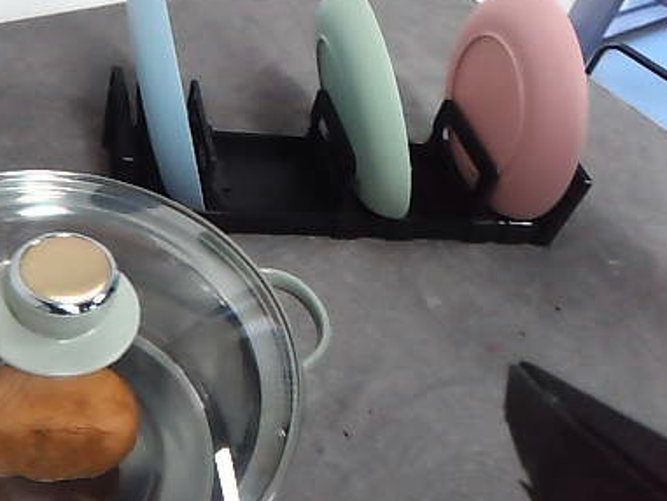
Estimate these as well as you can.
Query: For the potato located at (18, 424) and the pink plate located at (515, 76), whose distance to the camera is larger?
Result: the pink plate
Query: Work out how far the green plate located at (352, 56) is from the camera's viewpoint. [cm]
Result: roughly 56.8 centimeters
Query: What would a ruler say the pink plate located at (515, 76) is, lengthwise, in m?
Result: roughly 0.177 meters
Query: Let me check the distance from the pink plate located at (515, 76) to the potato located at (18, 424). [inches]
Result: roughly 18.0 inches
